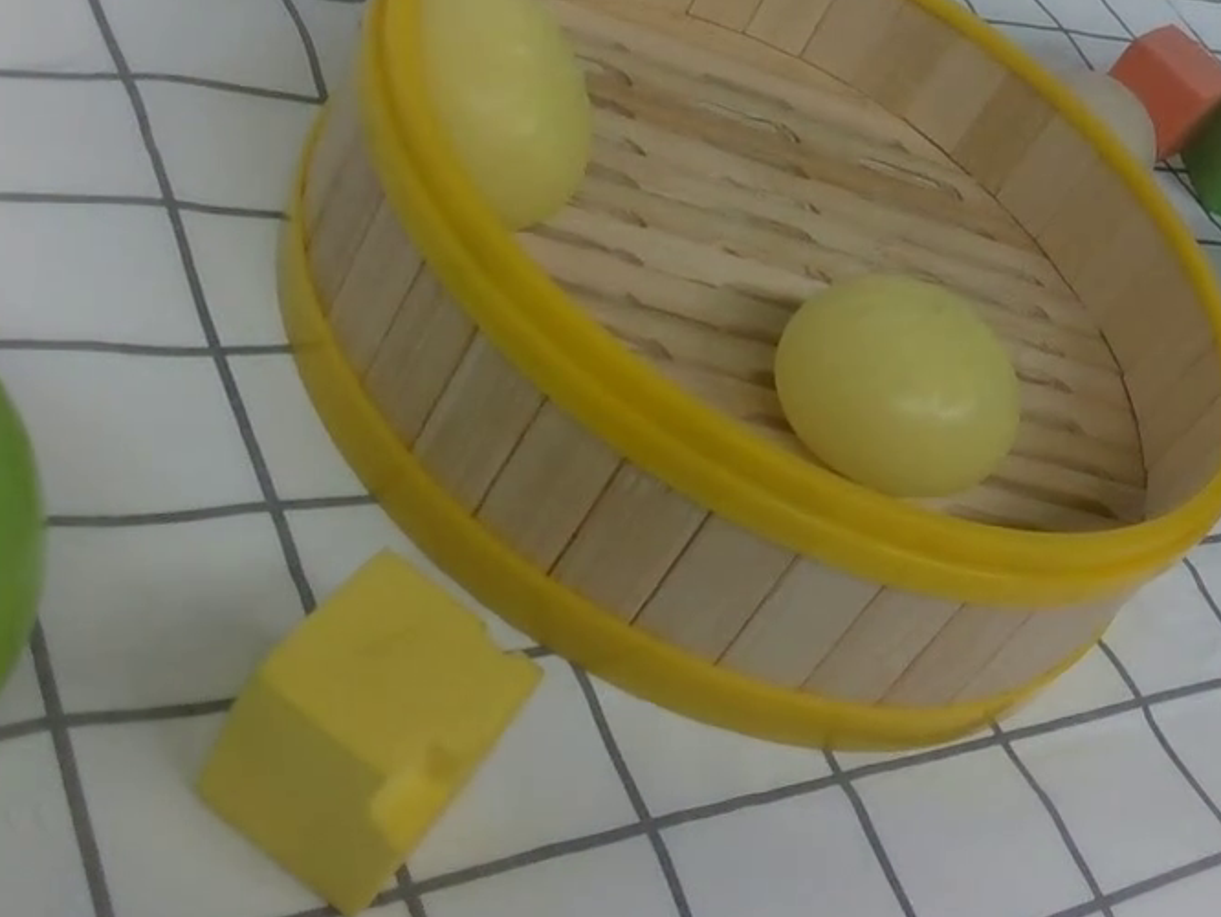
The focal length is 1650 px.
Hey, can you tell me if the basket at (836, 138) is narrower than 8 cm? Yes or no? No
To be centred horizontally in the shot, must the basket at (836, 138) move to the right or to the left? Left
